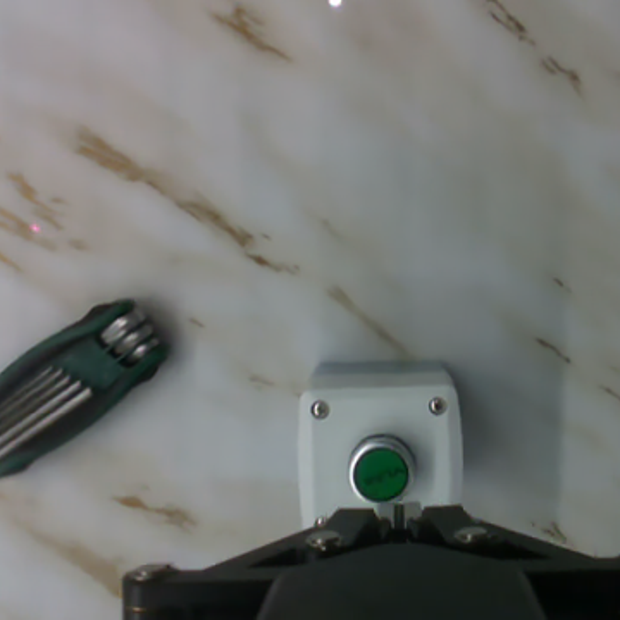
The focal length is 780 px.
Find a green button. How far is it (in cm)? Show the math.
Location: (379, 472)
Edge pixels: (361, 456), (399, 494)
Span in pixels = √((399 − 361)² + (494 − 456)²) = 54 px
Physical span ≈ 2.3 cm
Depth = focal length × physical span ÷ span in pixels = 780 × 2.3 ÷ 54 = 33.2 cm
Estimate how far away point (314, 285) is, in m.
0.40
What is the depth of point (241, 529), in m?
0.41
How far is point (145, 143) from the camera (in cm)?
38.8
